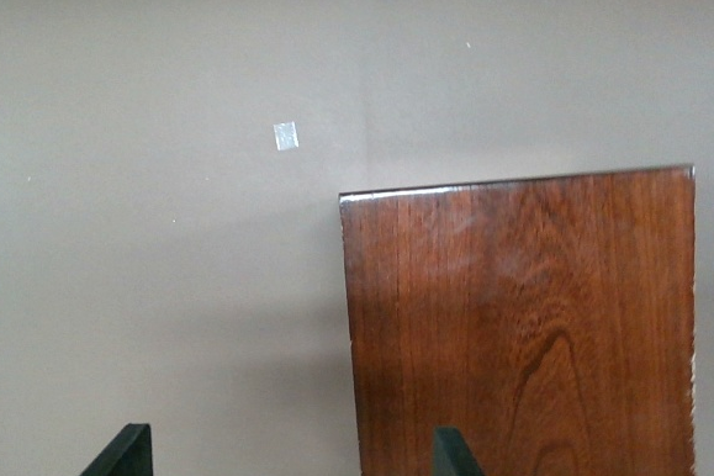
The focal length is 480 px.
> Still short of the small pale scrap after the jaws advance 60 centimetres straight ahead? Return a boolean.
False
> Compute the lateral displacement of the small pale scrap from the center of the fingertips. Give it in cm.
3.4 to the left
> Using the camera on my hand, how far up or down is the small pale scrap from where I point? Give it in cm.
17.3 up
